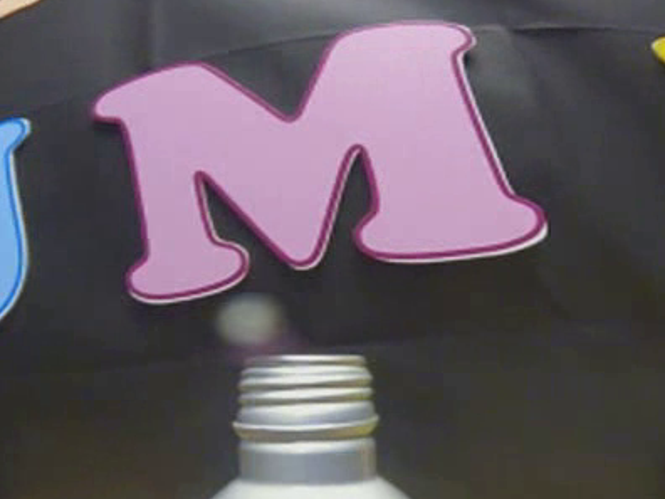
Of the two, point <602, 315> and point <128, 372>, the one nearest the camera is point <602, 315>.
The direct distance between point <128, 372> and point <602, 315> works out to 43 cm.
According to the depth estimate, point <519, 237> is 41 cm from the camera.
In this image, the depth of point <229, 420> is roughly 46 cm.
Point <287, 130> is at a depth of 45 cm.
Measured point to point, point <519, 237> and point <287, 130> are 21 cm apart.
